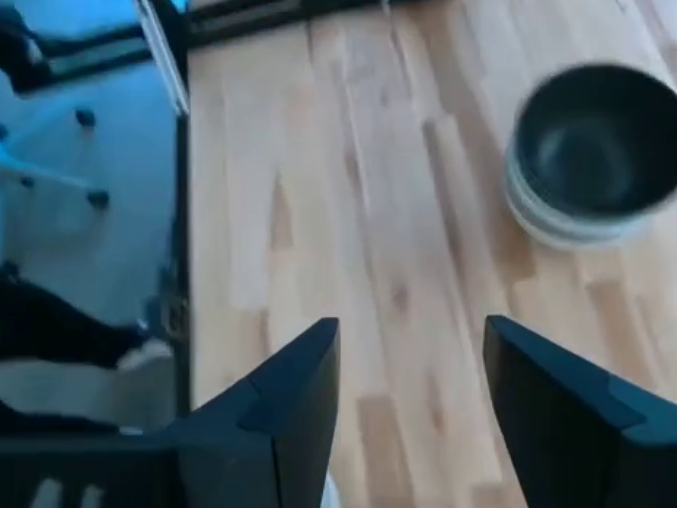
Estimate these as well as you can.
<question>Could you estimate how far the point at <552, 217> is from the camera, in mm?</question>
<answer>It's about 451 mm away.</answer>
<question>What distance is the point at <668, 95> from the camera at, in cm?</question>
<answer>39.3 cm.</answer>
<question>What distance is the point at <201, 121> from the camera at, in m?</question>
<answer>0.704 m from the camera.</answer>
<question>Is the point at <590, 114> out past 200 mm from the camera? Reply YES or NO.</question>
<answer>YES.</answer>
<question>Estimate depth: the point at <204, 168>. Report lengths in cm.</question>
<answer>67.2 cm or so.</answer>
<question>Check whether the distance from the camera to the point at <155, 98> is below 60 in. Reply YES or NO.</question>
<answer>NO.</answer>
